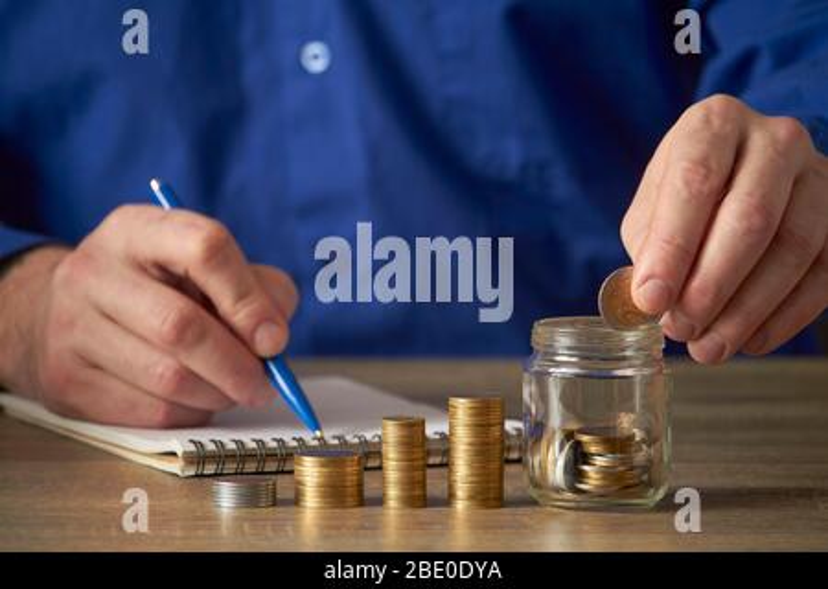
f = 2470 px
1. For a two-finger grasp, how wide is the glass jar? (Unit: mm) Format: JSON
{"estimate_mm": 54}
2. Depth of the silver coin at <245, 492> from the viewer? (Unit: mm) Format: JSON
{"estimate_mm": 917}
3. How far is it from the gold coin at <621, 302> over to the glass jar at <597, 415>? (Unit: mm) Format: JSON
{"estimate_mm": 43}
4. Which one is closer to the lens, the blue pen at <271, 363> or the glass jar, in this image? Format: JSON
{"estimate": "glass jar"}
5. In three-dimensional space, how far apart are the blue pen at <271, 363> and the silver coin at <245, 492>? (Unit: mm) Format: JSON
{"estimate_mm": 173}
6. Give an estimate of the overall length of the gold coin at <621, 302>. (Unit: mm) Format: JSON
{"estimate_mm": 22}
